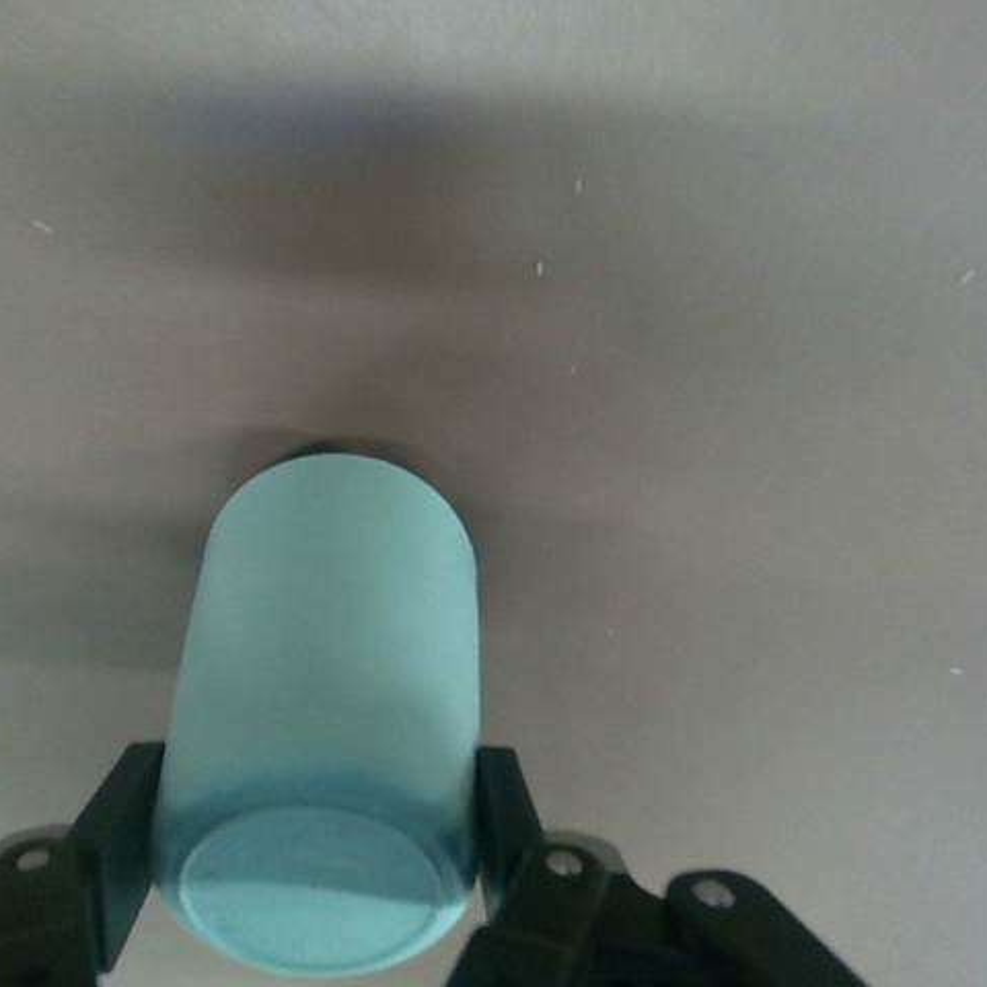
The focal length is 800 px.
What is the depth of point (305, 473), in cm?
18.0
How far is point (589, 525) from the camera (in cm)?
21.0
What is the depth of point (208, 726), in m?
0.136
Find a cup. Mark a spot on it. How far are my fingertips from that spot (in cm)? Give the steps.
Where the fingertips would meet: at (327, 786), depth ~ 16.4 cm
Cup: at (313, 831), depth ~ 12.5 cm
Forward = object depth - fingertip depth = 12.5 - 16.4 = -3.9 cm
Right of the fingertips ~ 0.0 cm
Down from the fingertips ~ -0.7 cm
Straight-line distance = sqrt(forward**2 + right**2 + down**2) = sqrt((-3.9)**2 + 0.0**2 + (-0.7)**2) = 4.0 cm
